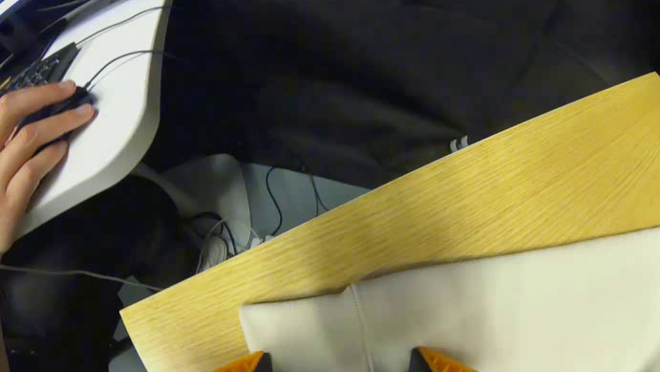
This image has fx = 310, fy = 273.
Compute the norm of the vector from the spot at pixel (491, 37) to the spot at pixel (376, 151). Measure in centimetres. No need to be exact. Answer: 60 centimetres
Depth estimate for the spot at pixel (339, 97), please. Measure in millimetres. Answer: 803 millimetres
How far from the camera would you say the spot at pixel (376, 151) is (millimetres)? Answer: 1035 millimetres
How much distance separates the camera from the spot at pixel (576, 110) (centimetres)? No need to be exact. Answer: 18 centimetres
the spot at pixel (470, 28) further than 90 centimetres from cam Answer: no
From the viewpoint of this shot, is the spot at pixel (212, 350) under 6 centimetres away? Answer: no
